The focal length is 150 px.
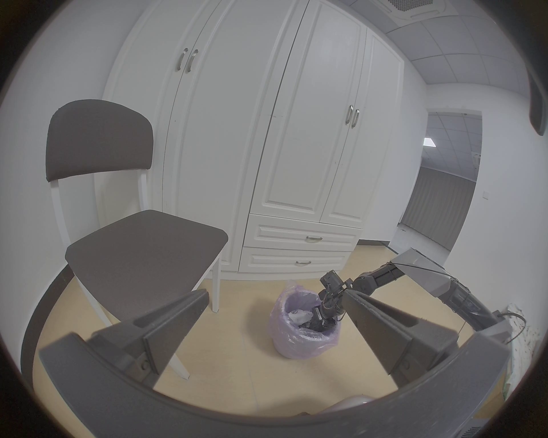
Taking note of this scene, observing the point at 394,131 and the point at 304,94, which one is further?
the point at 394,131

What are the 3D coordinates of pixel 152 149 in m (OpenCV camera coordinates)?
(-0.454, -0.264, 0.427)

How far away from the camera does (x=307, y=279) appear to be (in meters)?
1.012

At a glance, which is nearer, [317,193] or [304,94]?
[304,94]

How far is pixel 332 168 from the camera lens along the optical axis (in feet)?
2.330

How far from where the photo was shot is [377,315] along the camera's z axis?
5.0 centimetres

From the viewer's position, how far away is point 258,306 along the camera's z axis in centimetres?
72.1

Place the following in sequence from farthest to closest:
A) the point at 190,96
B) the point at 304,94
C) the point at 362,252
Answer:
1. the point at 362,252
2. the point at 304,94
3. the point at 190,96

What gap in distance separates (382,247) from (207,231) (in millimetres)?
2532

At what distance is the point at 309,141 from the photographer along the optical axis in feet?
2.046

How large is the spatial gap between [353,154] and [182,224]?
866 mm

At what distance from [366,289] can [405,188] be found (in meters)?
2.275

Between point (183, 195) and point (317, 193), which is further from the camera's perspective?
point (317, 193)

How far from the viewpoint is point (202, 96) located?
435 millimetres

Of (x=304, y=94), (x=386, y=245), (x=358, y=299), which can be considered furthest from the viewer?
(x=386, y=245)

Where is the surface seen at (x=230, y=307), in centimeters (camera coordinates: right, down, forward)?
(-21.7, 44.2, 66.9)

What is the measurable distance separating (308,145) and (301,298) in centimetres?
67.7

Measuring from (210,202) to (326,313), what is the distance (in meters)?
0.633

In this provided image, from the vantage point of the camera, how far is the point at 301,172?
2.220 ft

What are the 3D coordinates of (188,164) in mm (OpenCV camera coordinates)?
(-345, -227, 532)

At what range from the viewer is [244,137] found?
0.549 metres

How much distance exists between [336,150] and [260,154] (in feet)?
1.287

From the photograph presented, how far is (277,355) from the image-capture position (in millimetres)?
489
